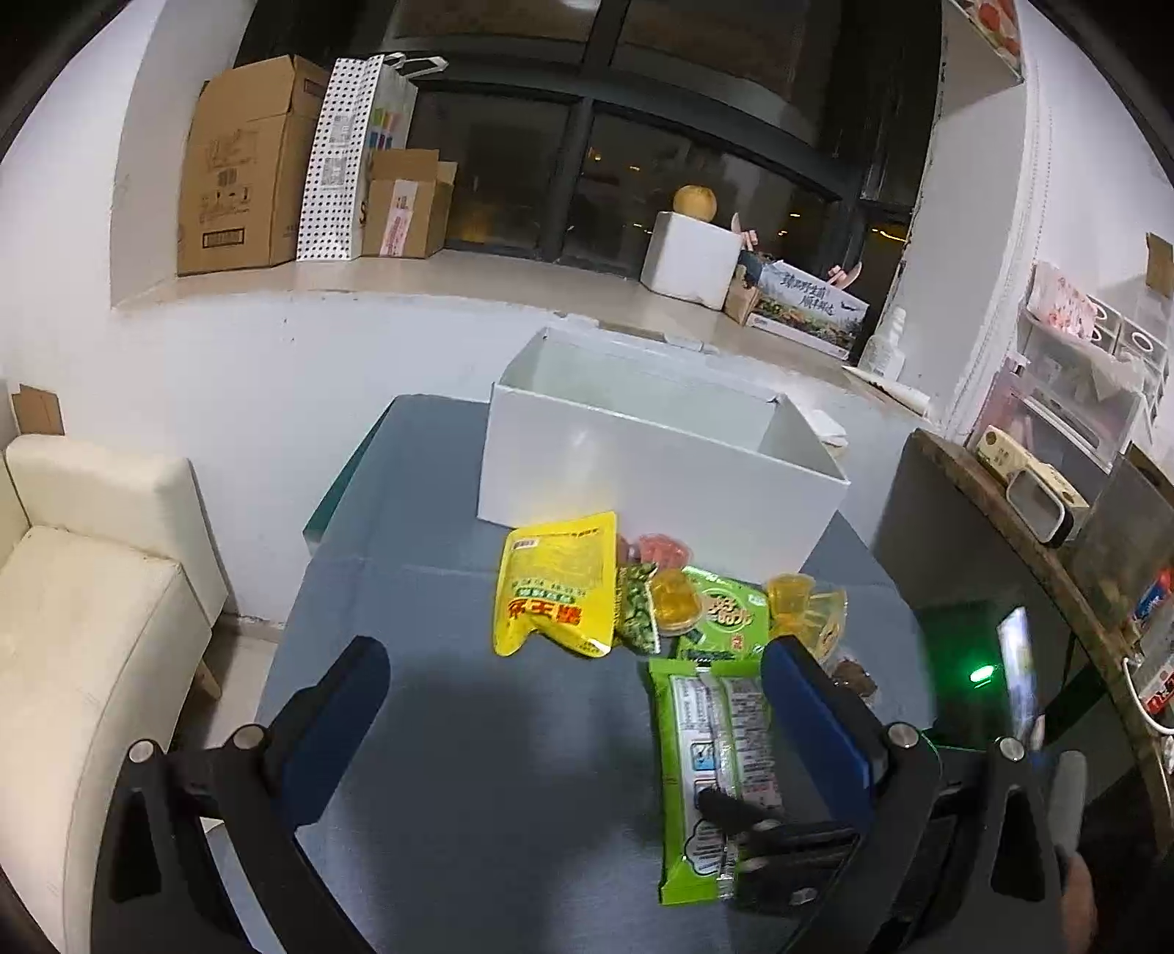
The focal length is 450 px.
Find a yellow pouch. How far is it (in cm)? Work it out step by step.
Position in the image: (555, 584)
Edge pixels: (497, 583), (616, 585)
Apparent size = √((616 − 497)² + (585 − 583)²) = 119 px
Real size ≈ 8.2 cm
Depth = focal length × real size ÷ apparent size = 450 × 8.2 ÷ 119 = 31.0 cm
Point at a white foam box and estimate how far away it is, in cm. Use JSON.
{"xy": [690, 257], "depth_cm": 79.5}
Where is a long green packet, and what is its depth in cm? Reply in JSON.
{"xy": [716, 764], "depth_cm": 20.9}
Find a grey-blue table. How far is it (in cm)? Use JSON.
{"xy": [441, 734], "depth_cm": 21.6}
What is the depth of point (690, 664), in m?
0.259
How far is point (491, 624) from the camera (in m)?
0.288
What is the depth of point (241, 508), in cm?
59.7
